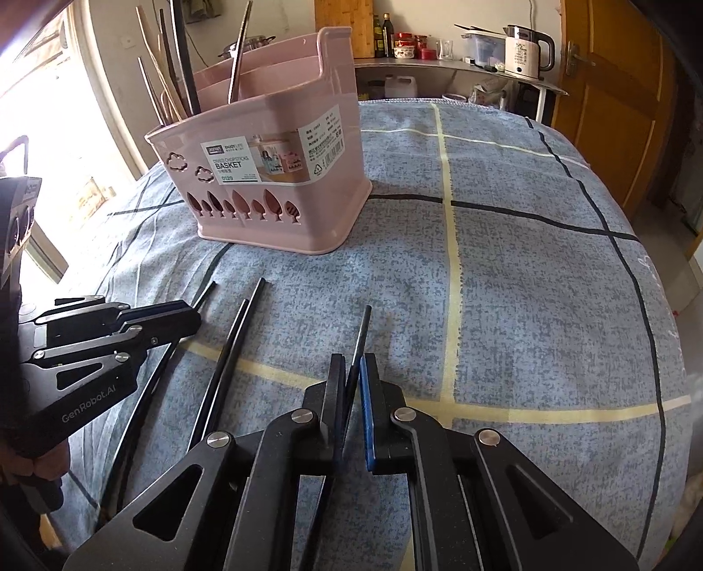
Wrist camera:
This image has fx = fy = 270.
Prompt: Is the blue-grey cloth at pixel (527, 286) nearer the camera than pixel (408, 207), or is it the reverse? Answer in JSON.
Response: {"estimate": "blue-grey cloth at pixel (527, 286)"}

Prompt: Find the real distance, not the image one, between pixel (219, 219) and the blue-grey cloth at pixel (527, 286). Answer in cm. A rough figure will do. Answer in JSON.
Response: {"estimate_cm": 23}

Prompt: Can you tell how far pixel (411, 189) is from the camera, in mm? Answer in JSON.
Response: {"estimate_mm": 209}

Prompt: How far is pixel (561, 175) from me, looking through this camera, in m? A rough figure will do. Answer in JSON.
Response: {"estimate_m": 0.21}

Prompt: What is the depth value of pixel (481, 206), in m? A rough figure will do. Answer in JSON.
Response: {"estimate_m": 0.19}

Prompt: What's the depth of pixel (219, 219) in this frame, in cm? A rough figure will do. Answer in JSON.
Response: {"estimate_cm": 19}

